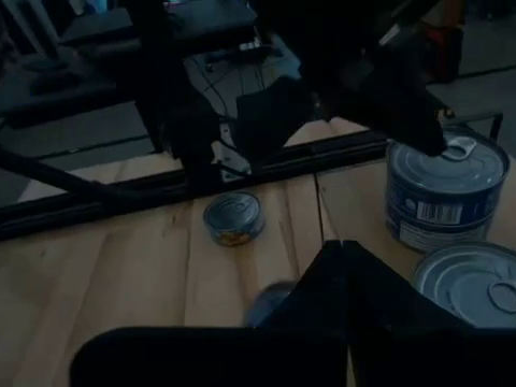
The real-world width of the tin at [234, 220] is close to 79 mm.
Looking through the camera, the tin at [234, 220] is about 496 mm away.
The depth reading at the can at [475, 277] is 211 mm.
